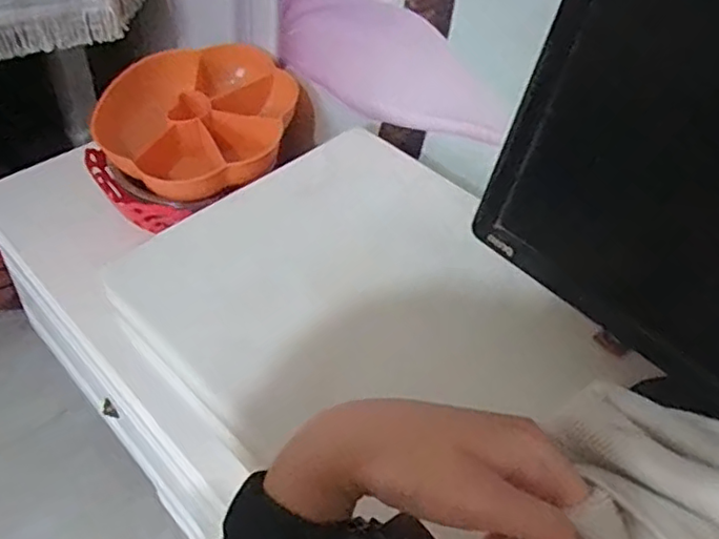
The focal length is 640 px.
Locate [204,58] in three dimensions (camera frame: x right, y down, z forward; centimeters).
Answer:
(-19.4, -26.4, 79.1)

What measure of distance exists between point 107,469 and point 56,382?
168mm

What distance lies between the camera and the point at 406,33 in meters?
0.64

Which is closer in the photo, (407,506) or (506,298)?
(407,506)

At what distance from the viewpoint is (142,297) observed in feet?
2.04

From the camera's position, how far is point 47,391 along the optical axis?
3.194 ft

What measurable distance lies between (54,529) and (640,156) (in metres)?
0.86

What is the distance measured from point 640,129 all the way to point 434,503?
0.26 meters

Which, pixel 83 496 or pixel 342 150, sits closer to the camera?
pixel 342 150

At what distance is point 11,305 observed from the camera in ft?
3.48

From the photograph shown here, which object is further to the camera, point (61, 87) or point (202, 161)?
point (61, 87)

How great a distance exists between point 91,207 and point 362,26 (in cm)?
45.5

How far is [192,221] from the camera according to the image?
0.59m

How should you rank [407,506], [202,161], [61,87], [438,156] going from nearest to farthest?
[407,506] → [438,156] → [202,161] → [61,87]

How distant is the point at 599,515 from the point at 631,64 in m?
0.24

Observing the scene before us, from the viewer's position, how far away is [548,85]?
0.37 meters

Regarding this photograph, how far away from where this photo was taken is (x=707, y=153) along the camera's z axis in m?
0.41

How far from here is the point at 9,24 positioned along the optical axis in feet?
2.39

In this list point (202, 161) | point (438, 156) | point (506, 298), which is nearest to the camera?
point (506, 298)

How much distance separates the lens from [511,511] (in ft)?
0.86

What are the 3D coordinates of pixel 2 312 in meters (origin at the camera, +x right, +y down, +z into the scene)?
(-0.601, 0.073, 1.058)

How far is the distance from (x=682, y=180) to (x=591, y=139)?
0.07m

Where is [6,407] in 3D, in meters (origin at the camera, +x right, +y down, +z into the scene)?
(-0.538, 0.210, 0.964)
